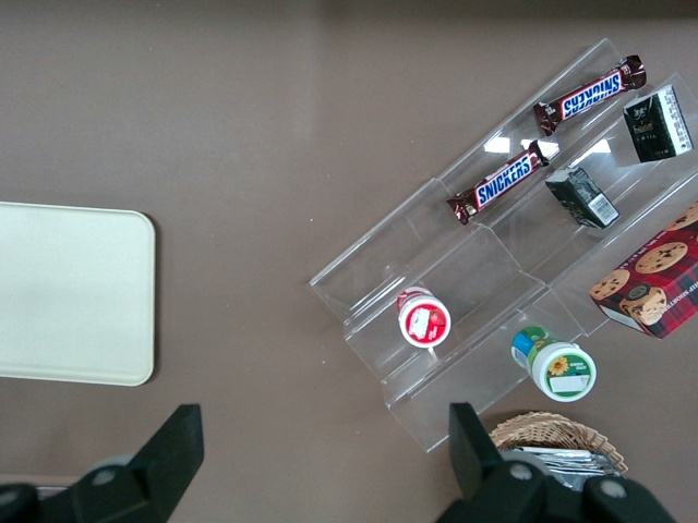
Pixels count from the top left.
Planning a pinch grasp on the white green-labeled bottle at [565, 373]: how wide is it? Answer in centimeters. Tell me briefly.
4.6cm

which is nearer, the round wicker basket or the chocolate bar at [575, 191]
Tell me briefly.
The chocolate bar is closer.

